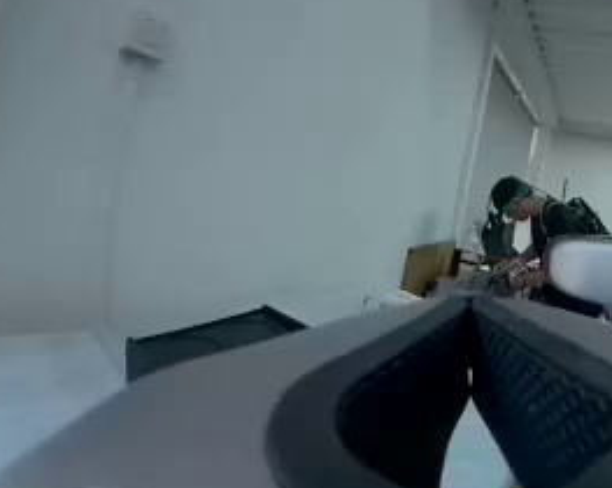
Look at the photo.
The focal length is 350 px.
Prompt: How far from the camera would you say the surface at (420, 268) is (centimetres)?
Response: It's roughly 197 centimetres from the lens.

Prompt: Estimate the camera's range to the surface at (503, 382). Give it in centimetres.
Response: Somewhere near 9 centimetres.

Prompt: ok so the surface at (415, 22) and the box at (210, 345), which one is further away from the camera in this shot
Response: the surface at (415, 22)

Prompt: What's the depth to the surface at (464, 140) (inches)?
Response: 82 inches from the camera.

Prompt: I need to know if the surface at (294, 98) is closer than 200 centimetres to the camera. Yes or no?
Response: Yes.

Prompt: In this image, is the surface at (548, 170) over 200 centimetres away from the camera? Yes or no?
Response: Yes.

